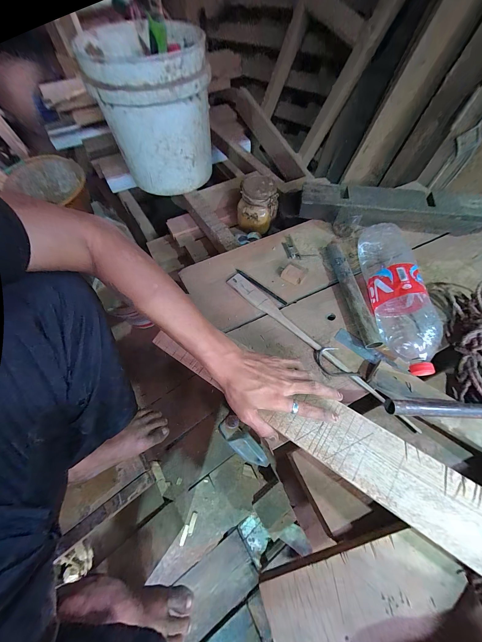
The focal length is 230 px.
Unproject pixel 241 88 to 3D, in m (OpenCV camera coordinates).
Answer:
(0.001, -1.175, 1.151)

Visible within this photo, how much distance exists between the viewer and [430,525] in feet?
0.871

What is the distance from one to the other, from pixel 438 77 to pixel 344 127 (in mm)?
308

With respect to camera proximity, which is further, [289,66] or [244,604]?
[289,66]

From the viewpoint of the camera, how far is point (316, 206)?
567 mm

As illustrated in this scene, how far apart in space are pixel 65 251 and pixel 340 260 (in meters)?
0.480

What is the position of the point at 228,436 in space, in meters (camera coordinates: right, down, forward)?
(-0.040, 0.378, 0.743)

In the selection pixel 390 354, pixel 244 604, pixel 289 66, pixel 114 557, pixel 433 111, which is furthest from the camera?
pixel 289 66

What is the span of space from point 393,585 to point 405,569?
0.072 ft

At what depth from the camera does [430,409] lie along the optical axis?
31.8 cm

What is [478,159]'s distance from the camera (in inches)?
22.87

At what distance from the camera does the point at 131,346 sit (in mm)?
1158

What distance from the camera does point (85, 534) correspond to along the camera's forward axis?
445 millimetres

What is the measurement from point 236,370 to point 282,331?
0.514ft

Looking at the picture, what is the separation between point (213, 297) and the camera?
0.481 metres

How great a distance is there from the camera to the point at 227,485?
886 millimetres

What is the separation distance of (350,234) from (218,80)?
1.140m

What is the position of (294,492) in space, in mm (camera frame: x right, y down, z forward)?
(97, 310, 411)

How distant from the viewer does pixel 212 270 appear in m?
0.515

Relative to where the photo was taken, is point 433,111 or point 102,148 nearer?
point 433,111

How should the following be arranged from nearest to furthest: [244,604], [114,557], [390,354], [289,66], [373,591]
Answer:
[373,591] → [390,354] → [114,557] → [244,604] → [289,66]

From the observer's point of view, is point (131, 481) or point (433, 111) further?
point (433, 111)

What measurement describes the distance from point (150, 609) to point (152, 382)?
806 millimetres
